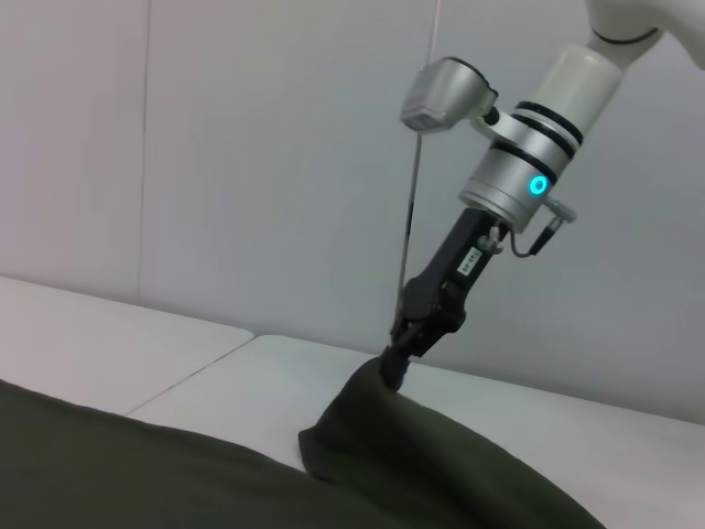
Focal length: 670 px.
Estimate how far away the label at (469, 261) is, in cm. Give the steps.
Actual size ≈ 2.2 cm
Edge pixels: (461, 274), (477, 250)
Apparent size = sqrt((477 - 461)^2 + (274 - 250)^2) = 29 px
Depth = focal length * actual size / apparent size = 670 * 2.2 / 29 = 50.8 cm
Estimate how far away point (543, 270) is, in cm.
80.2
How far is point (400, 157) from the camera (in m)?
0.826
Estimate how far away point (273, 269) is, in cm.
90.5
